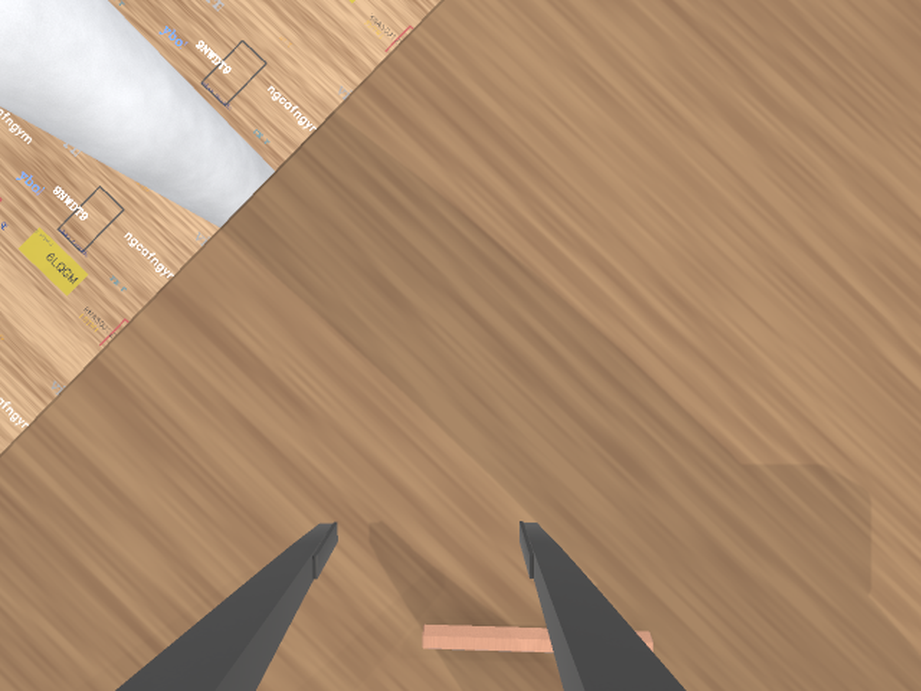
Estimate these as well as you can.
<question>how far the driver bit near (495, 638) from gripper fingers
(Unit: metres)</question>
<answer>0.053 meters</answer>
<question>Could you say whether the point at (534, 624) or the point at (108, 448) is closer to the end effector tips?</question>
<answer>The point at (534, 624)</answer>
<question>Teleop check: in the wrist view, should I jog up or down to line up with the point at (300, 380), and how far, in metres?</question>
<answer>0.046 meters up</answer>
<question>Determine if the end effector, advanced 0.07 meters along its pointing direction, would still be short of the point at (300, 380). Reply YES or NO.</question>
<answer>NO</answer>
